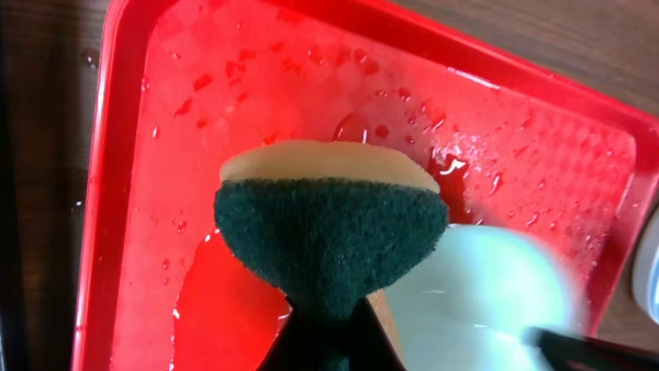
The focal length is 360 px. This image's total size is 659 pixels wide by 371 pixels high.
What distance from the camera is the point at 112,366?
0.18 metres

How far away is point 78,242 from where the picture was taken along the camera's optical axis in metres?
0.16

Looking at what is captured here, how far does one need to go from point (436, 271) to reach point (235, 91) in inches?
6.40

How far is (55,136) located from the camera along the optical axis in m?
0.14

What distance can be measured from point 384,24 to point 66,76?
14.1 centimetres

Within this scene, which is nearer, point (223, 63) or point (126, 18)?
point (126, 18)

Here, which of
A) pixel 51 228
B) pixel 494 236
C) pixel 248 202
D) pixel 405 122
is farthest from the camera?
pixel 494 236

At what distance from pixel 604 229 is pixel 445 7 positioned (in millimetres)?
256

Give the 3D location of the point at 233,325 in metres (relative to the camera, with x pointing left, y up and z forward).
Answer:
(0.053, -0.078, 0.198)

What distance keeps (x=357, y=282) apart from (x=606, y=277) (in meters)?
0.36

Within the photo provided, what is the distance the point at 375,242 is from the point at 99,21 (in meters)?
0.14

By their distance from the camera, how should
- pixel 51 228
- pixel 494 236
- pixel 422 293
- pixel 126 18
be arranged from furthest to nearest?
1. pixel 494 236
2. pixel 422 293
3. pixel 51 228
4. pixel 126 18

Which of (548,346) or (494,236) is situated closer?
(548,346)

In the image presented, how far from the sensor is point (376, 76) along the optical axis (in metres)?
0.19

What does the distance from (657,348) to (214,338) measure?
0.54 meters

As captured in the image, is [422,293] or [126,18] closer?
[126,18]

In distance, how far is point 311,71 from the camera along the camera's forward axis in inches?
6.97

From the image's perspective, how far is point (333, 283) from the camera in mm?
73

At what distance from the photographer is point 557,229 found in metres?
0.28

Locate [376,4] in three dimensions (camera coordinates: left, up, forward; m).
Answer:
(-0.022, 0.084, 0.166)

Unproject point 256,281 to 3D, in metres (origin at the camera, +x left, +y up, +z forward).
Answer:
(0.040, -0.053, 0.197)

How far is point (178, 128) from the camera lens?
161mm

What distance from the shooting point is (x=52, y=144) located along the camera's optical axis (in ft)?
0.48
